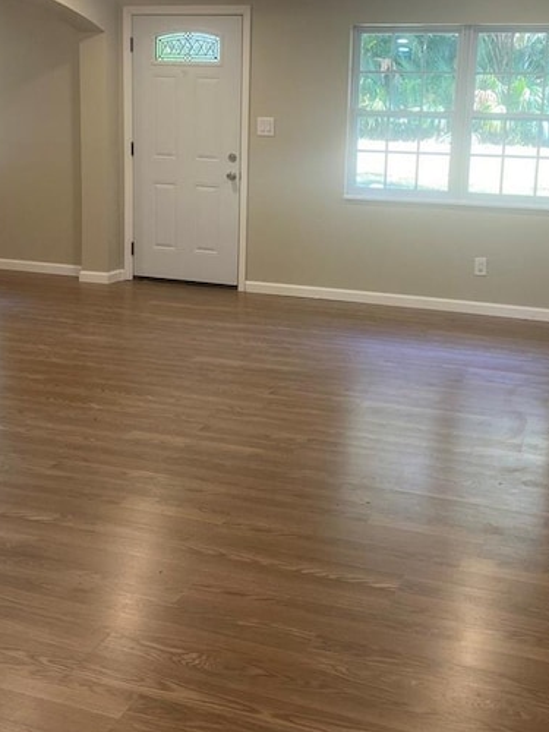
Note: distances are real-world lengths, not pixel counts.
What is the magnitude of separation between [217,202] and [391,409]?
124 inches

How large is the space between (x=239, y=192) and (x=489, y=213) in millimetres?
1988

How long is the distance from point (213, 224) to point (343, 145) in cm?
129

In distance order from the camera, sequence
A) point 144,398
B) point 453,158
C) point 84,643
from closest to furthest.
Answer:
point 84,643 → point 144,398 → point 453,158

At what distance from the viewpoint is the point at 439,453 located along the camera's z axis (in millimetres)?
3359

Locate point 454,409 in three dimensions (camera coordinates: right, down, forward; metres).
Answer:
(0.88, 0.20, 3.88)

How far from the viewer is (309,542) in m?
2.63

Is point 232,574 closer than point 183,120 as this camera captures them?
Yes

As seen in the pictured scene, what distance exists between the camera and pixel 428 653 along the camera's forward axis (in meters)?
2.11

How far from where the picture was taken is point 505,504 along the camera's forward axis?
2.92 meters

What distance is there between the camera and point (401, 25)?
556 centimetres

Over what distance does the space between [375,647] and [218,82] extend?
504 centimetres

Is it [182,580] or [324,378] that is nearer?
[182,580]

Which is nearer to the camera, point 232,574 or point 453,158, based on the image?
point 232,574

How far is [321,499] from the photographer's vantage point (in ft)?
9.60

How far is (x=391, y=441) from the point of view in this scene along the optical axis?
3.47 metres

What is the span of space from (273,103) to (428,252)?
1679mm

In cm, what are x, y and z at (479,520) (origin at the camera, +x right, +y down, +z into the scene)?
(71, 53, 280)

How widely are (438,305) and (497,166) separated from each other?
1.11 meters

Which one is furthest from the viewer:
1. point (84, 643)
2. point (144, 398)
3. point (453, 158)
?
point (453, 158)

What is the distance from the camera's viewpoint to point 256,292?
21.1 ft

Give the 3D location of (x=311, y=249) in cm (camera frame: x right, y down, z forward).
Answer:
(29, -92, 619)

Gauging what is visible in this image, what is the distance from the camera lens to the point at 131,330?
518cm
